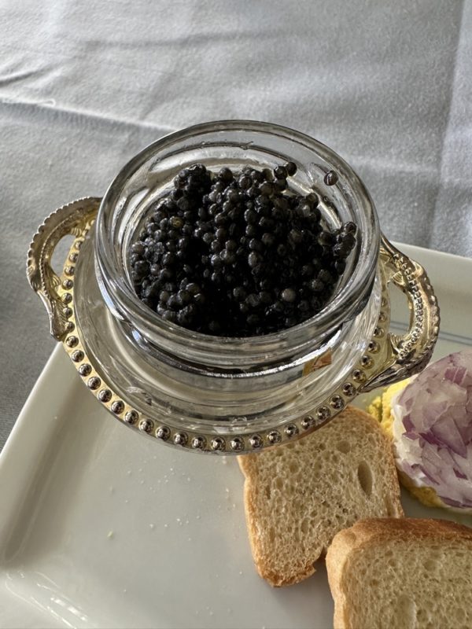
how wide is the glass jar rim, more than 40 millimetres? Answer in JSON. -> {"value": true}
how long is the beaded metal trim
Report lengths in millimeters. Answer in JSON. -> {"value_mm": 87}
